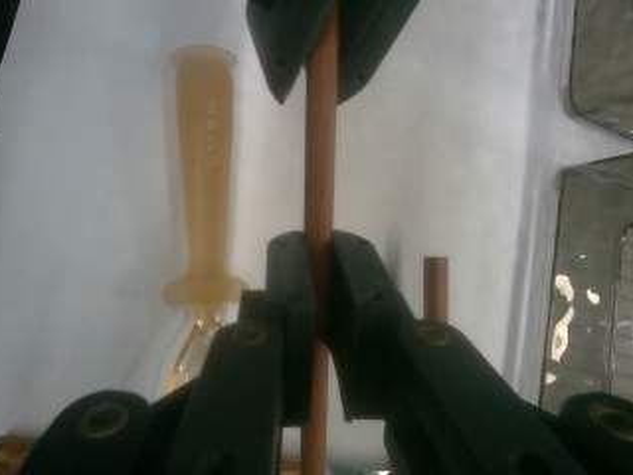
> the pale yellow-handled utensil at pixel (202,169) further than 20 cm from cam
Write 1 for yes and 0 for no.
0
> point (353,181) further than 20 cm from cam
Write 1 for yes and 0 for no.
0
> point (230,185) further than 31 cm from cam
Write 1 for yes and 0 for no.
0
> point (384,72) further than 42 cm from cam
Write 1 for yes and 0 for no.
0
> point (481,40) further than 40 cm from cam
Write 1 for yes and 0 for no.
0
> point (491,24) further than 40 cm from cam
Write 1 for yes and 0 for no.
0
